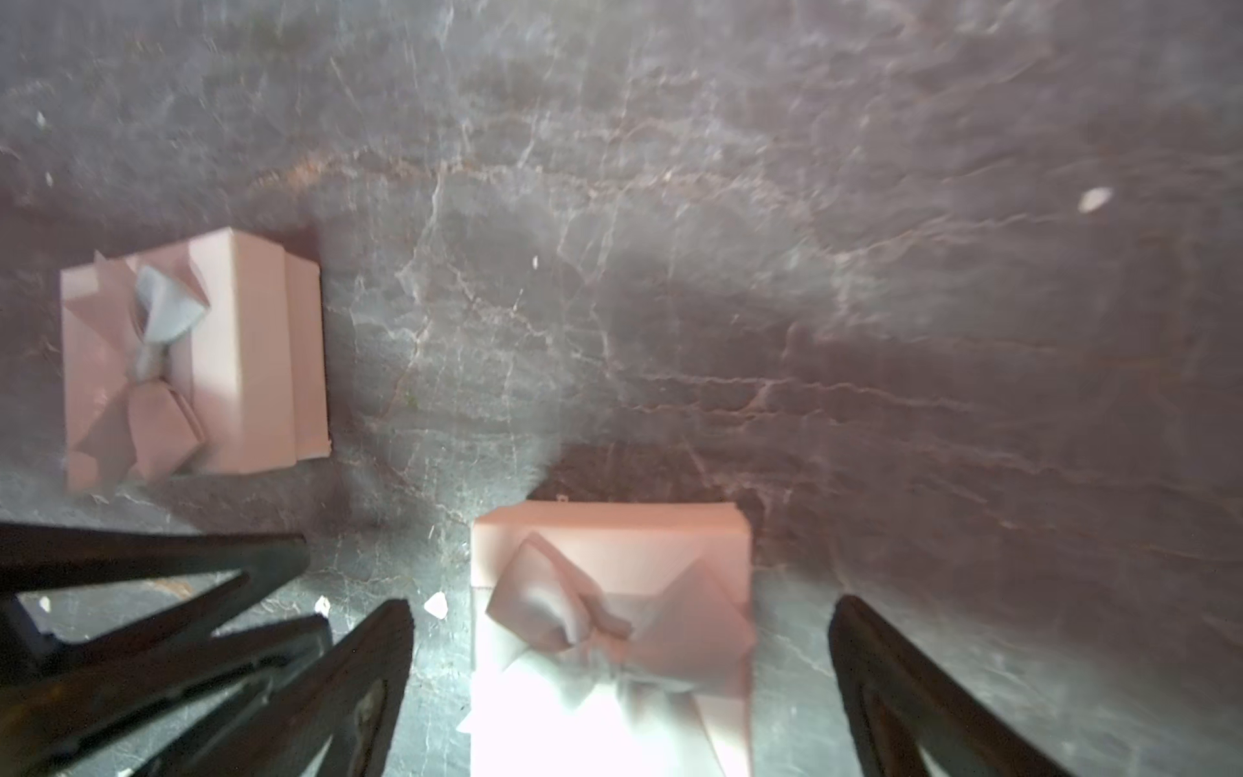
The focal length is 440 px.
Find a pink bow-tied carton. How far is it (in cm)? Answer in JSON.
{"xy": [628, 581], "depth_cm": 10.9}
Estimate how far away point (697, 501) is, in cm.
14.3
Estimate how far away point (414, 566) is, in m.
0.161
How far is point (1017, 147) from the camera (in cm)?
13.0
